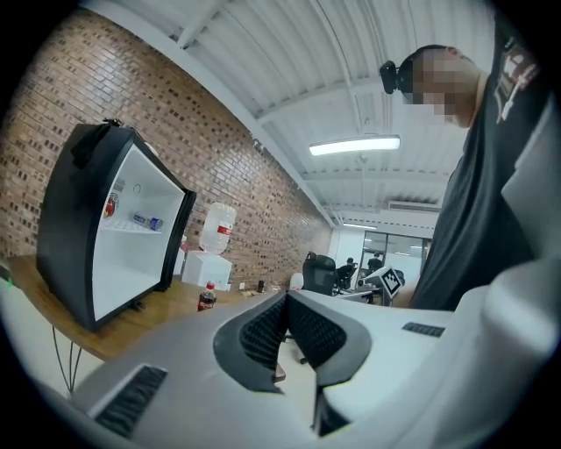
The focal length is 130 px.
From the bottle seen at x=206, y=298, how far is the point at x=319, y=140, in meters? No need to be exact. Answer: About 2.5m.
Is the bottle seen at x=206, y=298 more in the foreground than the point at x=197, y=228? Answer: yes
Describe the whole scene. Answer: A gripper with dark, textured jaws is in the foreground of a room with a brick wall and a white ceiling. On the left, a black mini fridge with its inside showing sits on a wooden surface, near a bottle of dark drink with a red label and a large water jug. A person in a dark shirt with something strapped to their head stands on the right, and there are office chairs in the background.
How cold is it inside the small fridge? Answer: I can't tell the fridge's temperature from the photo.
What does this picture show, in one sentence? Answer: It shows a wide-angle view from a gripper in a brick-walled room, with an open mini fridge on the left and a person in a dark shirt on the right.
Are the camera and the point at x=266, y=100 less than 4m apart? Answer: yes
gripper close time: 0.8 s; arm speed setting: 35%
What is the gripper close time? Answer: The gripper close time is 0.8 s.
The point at x=237, y=141 to the point at x=160, y=190, how far, in meters? No need to be exact. Answer: Best guess: 1.4m.
